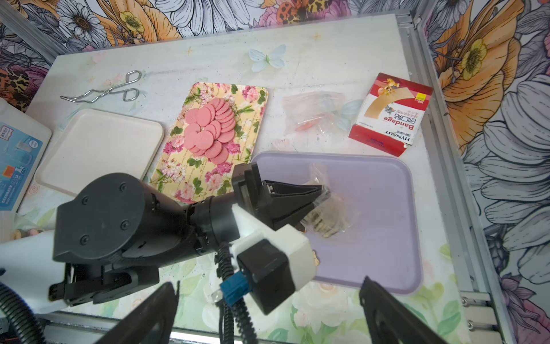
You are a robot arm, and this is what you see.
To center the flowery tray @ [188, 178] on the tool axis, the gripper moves 0.18 m to the left and 0.10 m down.
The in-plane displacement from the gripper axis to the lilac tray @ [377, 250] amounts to 0.18 m to the right and 0.16 m down.
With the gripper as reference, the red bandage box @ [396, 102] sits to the right.
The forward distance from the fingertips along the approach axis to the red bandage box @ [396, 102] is 0.33 m.
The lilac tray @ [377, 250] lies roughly 0.30 m from the fingertips.
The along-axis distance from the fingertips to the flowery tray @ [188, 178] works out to 0.31 m.
